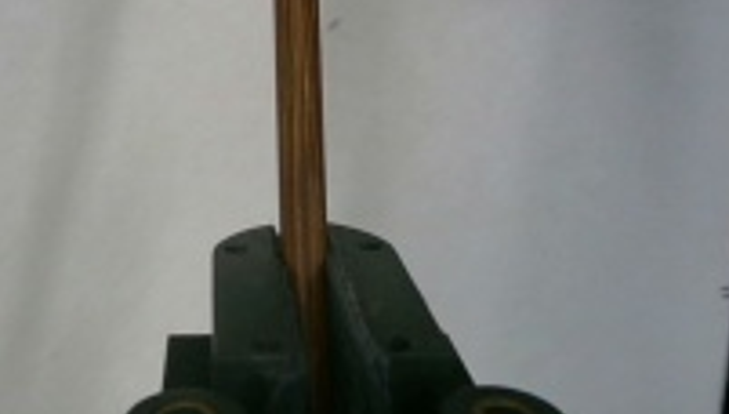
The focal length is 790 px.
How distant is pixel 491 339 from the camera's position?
0.178 m

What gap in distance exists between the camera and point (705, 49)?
0.207m

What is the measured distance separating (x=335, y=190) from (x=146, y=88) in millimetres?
49

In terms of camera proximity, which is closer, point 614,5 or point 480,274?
point 480,274

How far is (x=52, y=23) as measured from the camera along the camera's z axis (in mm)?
175

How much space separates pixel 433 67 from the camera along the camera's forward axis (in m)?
0.192

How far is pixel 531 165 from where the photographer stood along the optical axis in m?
0.190

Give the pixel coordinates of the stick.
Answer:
[299, 74]

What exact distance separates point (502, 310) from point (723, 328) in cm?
5.0

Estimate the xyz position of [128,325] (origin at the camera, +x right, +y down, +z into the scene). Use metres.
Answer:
(-0.051, 0.025, 0.163)

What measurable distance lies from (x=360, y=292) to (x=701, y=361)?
12.5 cm

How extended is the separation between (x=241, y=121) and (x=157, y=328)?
5.1 centimetres

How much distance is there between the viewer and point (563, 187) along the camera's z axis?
0.626 ft

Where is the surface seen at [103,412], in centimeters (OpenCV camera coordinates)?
(-5.5, 4.3, 15.7)

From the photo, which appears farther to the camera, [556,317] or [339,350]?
[556,317]

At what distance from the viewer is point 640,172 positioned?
0.641 feet

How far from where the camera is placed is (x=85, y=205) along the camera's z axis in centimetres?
16.7

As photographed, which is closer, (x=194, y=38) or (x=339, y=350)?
(x=339, y=350)
